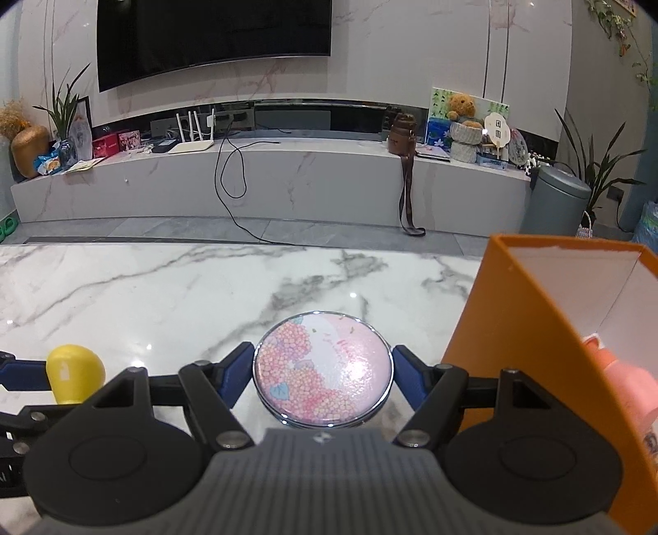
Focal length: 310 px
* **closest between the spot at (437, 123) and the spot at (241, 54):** spot at (241, 54)
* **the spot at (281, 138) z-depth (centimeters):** 127.2
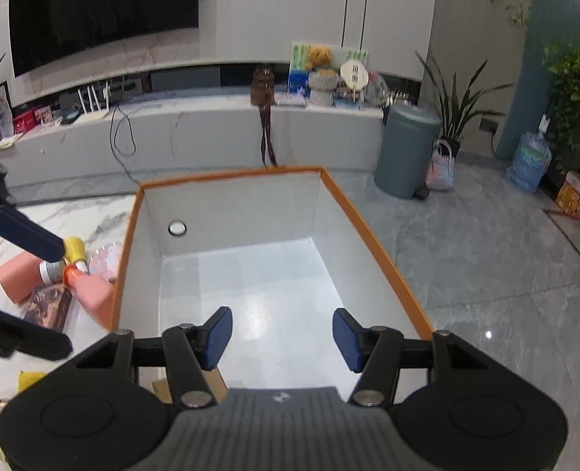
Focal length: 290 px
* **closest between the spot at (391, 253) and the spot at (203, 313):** spot at (203, 313)
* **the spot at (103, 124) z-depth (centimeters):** 113.0
